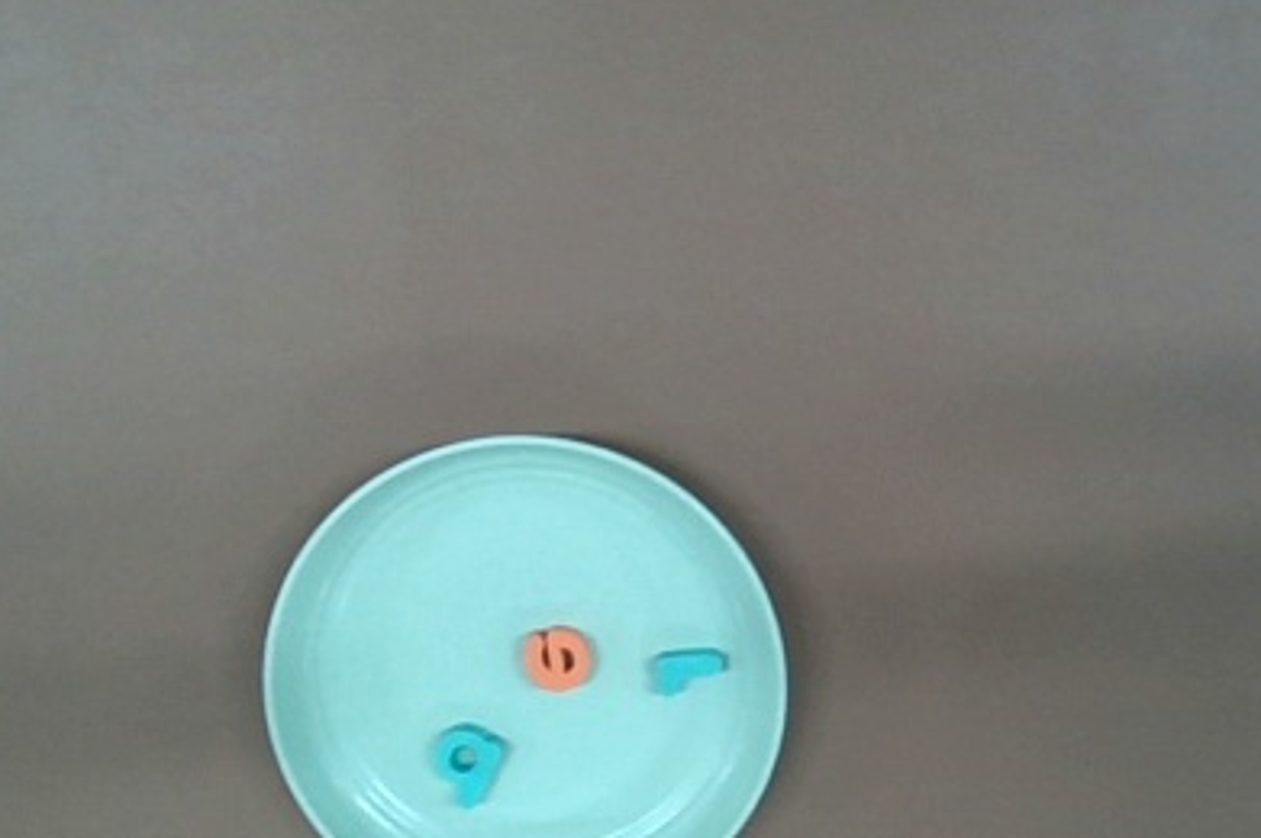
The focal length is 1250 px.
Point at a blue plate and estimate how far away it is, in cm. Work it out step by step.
Position in the image: (517, 807)
Endpoints: (266, 683), (785, 683)
Size in pixels = 785 - 266 = 519 px
Physical size ≈ 19.8 cm
Distance = focal length × physical size / size in pixels = 1250 × 19.8 / 519 = 47.7 cm
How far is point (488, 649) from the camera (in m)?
0.491
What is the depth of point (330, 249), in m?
0.471
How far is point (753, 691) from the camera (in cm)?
48.0
